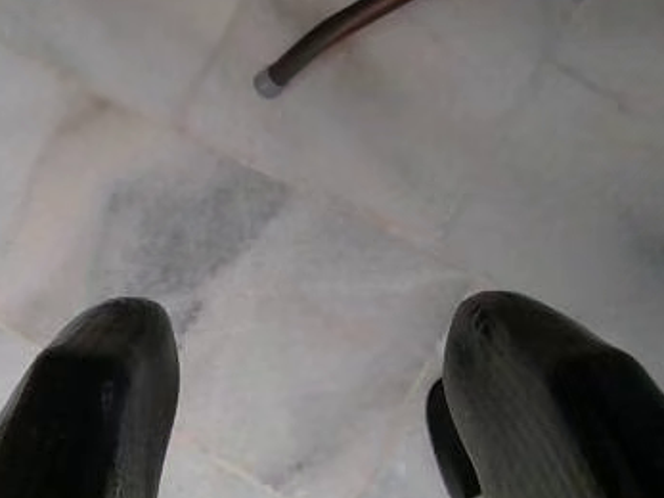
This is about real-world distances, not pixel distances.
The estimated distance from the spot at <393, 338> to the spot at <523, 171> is 18.4 centimetres.
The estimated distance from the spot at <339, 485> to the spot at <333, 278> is 18.2 centimetres.
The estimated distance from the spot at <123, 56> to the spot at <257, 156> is 19.3 centimetres.
